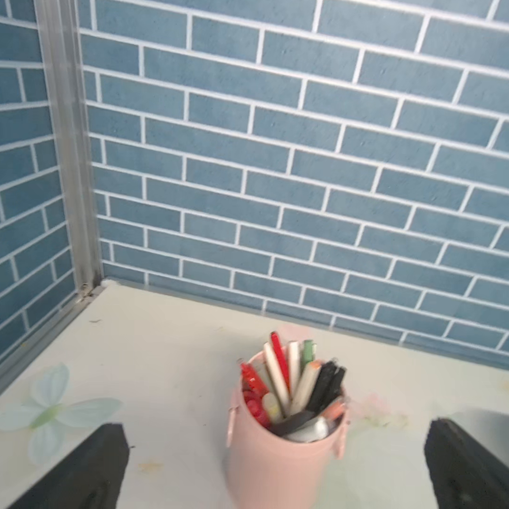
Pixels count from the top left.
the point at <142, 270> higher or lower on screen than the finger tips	higher
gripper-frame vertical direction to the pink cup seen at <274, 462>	down
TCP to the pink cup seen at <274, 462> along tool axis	87 millimeters
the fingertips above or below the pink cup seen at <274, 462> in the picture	above
